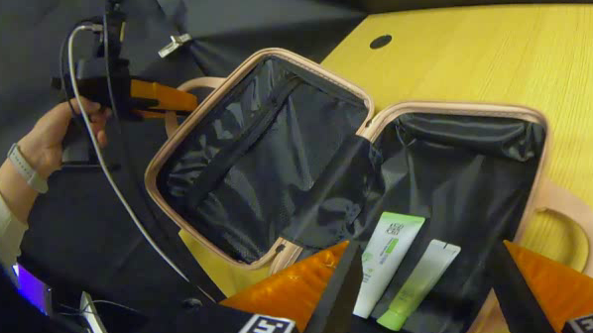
* **the point at [493, 211] depth from viewpoint:** 278 mm
* **the point at [382, 44] minus the point at [523, 259] depth:** 555 mm
* **the point at [314, 33] depth from viewpoint:** 796 mm
